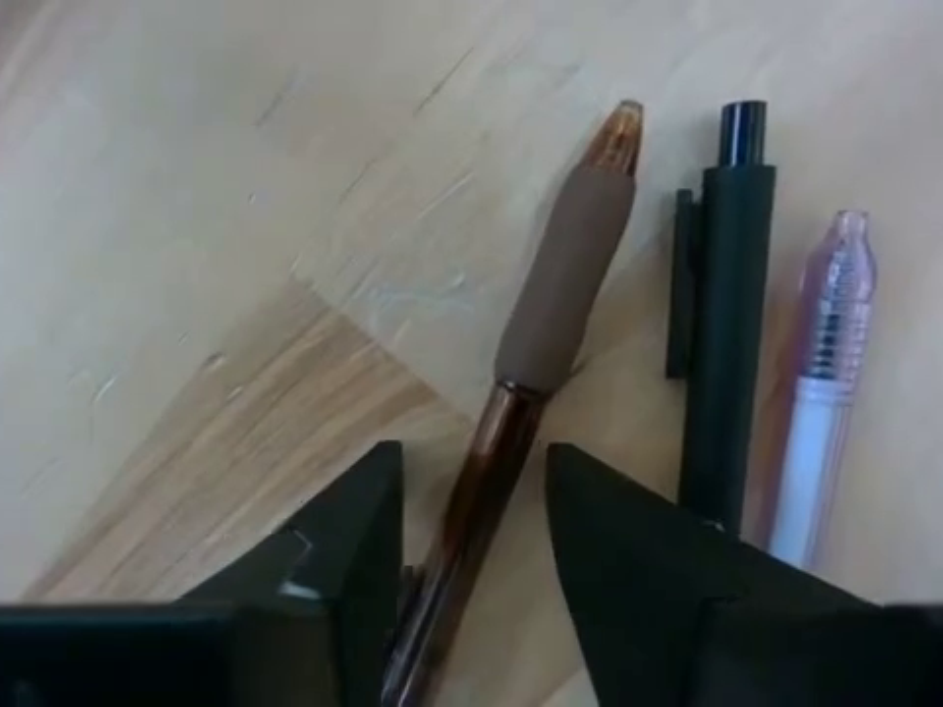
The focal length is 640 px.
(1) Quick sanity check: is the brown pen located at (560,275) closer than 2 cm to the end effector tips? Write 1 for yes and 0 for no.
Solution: 0
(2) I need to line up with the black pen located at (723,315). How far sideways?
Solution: Right by 1.3 in
